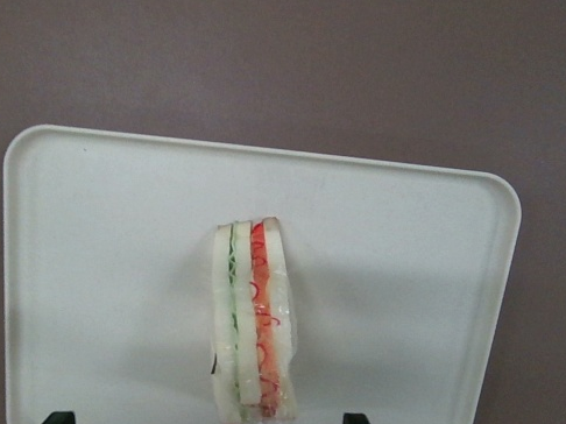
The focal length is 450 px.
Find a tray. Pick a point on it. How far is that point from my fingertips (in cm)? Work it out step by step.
Where the fingertips would meet: at (213, 418), depth: about 16.3 cm
Tray: at (400, 249), depth: about 34.4 cm
Ahead = object depth - fingertip depth = 34.4 - 16.3 = 18.1 cm
Right of the fingertips: about 12.9 cm
Down from the fingertips: about -7.1 cm
Distance = sqrt(ahead^2 + right^2 + down^2) = sqrt(18.1^2 + 12.9^2 + (-7.1)^2) = 23.3 cm
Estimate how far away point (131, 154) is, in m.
0.331
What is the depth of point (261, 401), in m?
0.311
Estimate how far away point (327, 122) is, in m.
0.326
